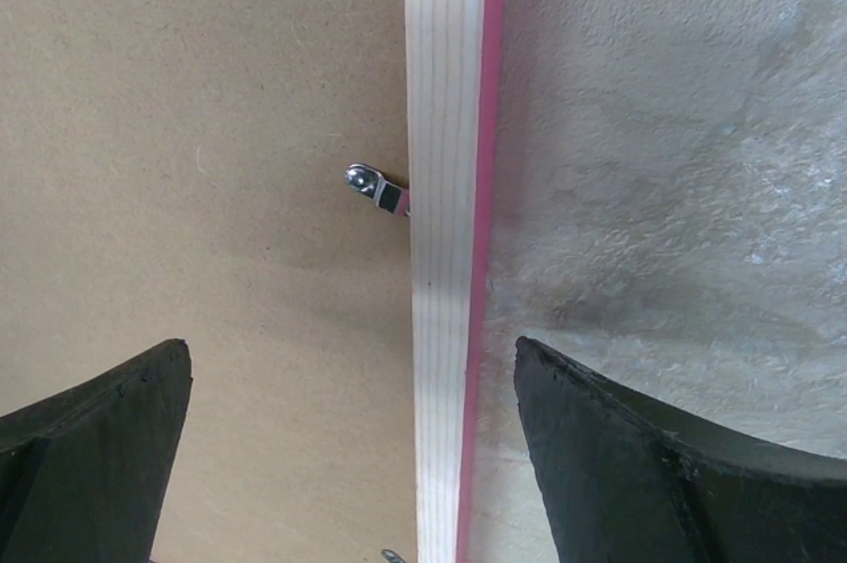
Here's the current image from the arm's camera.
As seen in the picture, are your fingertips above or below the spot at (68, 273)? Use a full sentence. The fingertips appear below the spot at (68, 273) in the picture.
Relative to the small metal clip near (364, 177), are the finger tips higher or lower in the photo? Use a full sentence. The finger tips are lower in the photo.
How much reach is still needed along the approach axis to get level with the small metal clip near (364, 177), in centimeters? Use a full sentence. Along the gripper's pointing direction, the small metal clip near (364, 177) lies ahead of the fingertips by 2.6cm.
